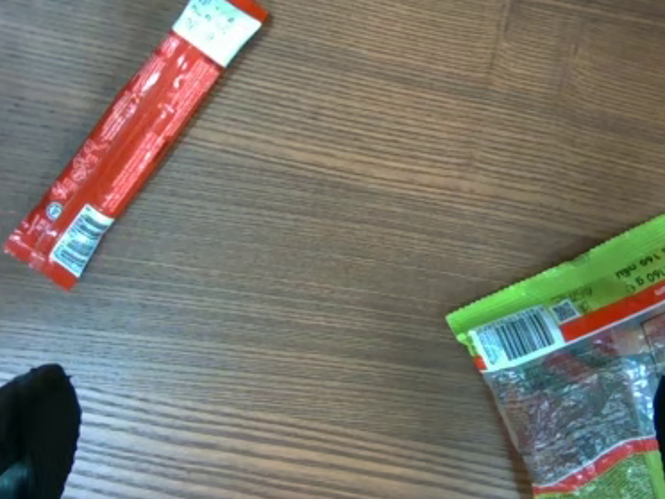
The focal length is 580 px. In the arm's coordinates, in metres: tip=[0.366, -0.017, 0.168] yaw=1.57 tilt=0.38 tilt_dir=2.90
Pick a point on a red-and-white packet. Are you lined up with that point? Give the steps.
Red-and-white packet: pixel (52, 242)
Where the gripper would land: (330, 229)
Offset right in the picture ≈ -0.122 m
Offset up in the picture ≈ -0.004 m
Picture right, in the arm's axes = (cos(yaw), sin(yaw)) = (cos(1.57), sin(1.57)) = (0.001, 1.000)
Picture up, in the arm's axes = (-sin(yaw), cos(yaw)) = (-1.000, 0.001)
Move = offset right × picture right + offset up × picture up = -0.122 × (0.001, 1.000) + (-0.004) × (-1.000, 0.001) = (0.004, -0.122) m
Target = tip + move = (0.366, -0.017) + (0.004, -0.122) = (0.370, -0.139) m
Distance to move = √(0.004² + (-0.122)²) = 0.122 m
Lined up (within 0.02 m)? 0.122 ≥ 0.02, so no
